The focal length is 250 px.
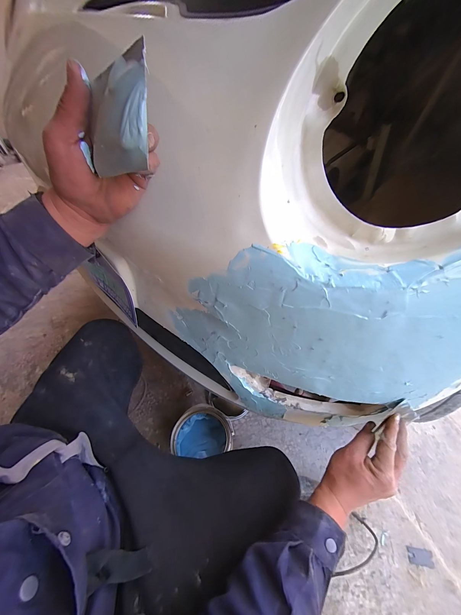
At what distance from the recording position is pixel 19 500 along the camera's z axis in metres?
0.223

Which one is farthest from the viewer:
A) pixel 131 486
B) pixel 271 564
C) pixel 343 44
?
pixel 131 486

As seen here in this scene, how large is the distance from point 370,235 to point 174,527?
0.484 m

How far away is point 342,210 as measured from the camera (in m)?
0.270

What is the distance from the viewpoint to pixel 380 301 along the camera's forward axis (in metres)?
0.264

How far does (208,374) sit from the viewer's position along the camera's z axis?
1.803 ft

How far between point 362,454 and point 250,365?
222mm

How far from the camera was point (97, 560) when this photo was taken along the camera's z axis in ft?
0.973

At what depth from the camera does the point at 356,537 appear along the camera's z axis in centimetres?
63.1

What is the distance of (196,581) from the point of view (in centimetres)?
34.5

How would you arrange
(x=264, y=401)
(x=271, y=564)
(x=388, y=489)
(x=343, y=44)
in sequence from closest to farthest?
1. (x=343, y=44)
2. (x=271, y=564)
3. (x=388, y=489)
4. (x=264, y=401)

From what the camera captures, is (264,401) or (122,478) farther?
(264,401)

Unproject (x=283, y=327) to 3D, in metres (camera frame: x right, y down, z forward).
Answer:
(0.069, 0.025, 0.320)

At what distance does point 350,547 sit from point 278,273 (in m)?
0.763

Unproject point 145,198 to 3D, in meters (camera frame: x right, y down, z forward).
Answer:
(-0.103, -0.133, 0.301)

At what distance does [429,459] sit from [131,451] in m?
0.836

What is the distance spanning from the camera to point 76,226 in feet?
1.012

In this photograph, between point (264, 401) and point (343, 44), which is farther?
point (264, 401)

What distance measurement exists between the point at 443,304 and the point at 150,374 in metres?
0.884

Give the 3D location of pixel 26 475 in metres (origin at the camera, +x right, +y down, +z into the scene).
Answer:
(-0.219, 0.180, 0.267)

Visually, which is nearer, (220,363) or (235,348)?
(235,348)

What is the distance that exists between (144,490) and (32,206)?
432mm

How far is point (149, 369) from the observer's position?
94.0cm
